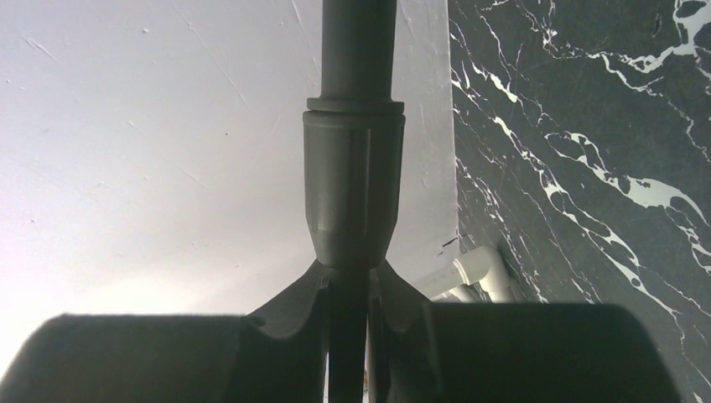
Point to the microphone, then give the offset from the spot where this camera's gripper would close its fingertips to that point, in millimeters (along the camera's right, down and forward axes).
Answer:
(352,185), offset (7, -23, -42)

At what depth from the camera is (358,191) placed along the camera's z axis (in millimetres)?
108

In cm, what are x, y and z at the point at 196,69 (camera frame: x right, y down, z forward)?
(-10.1, -8.6, 23.0)

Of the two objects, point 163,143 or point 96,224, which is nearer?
point 163,143

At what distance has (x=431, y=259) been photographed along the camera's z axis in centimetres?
67.3

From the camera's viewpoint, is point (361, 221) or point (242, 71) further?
point (242, 71)

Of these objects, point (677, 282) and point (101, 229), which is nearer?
point (677, 282)

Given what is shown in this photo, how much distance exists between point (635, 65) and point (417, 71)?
178 mm

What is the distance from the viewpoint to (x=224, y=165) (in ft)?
0.993

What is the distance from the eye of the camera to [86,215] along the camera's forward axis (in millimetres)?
291

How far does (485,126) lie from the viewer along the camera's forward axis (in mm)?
285

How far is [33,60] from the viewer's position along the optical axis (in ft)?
0.642

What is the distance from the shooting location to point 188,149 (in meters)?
0.276

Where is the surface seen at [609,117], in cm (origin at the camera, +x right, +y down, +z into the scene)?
(10.8, -3.7, 15.3)

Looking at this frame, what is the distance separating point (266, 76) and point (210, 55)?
0.038 meters

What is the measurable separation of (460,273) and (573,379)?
39.4 cm

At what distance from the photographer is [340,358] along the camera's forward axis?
117 millimetres

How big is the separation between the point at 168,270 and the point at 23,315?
13.9 centimetres
